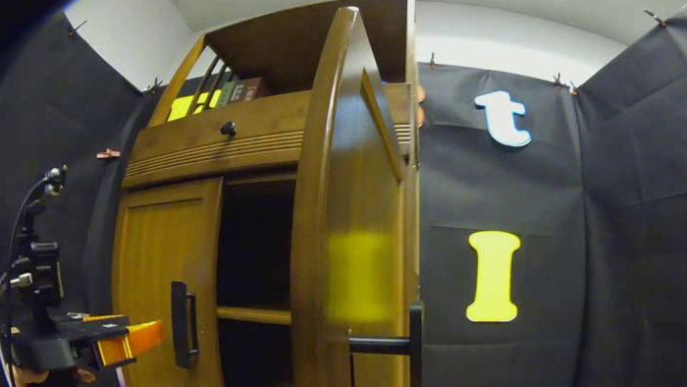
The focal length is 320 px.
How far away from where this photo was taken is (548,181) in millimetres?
919

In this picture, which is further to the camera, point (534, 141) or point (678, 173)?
point (534, 141)

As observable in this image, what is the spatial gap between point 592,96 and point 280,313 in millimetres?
1301

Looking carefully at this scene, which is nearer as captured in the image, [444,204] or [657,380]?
[657,380]

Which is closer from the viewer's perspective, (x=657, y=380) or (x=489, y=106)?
(x=657, y=380)

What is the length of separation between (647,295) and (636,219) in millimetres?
249

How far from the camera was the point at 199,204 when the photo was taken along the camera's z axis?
478mm

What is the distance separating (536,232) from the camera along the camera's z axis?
86.0cm

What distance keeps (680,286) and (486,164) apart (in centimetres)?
74.2

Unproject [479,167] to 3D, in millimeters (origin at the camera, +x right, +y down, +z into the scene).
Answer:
(443, -111, 978)

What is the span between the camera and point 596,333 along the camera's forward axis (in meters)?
0.63

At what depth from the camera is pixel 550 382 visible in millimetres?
664

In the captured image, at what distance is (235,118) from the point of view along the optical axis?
516mm

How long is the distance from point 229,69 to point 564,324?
1.45 metres

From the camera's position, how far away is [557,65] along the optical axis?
1.47 metres

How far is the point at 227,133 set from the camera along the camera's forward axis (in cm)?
48.6

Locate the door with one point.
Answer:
(351, 226)

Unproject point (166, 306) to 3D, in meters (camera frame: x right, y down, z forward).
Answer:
(-0.308, 0.187, 0.437)
